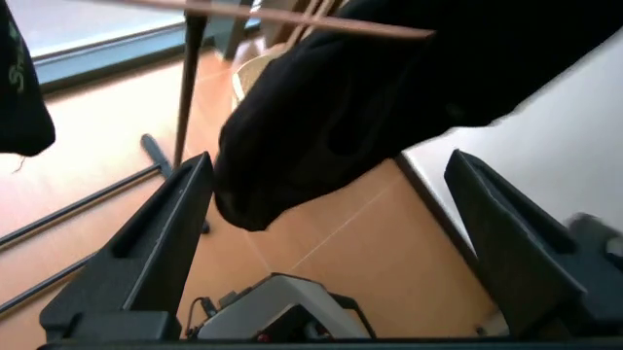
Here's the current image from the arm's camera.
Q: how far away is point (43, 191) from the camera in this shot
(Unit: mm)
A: The z-distance from the camera to point (43, 191) is 965 mm.
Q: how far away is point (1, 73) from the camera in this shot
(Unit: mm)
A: The z-distance from the camera to point (1, 73) is 388 mm.
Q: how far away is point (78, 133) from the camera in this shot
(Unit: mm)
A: The z-distance from the camera to point (78, 133) is 1061 mm.
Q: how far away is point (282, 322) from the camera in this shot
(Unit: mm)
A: The z-distance from the camera to point (282, 322) is 851 mm.
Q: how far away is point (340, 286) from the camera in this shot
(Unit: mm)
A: The z-distance from the camera to point (340, 286) is 1251 mm.
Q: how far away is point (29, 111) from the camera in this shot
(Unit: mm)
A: The z-distance from the camera to point (29, 111) is 445 mm.
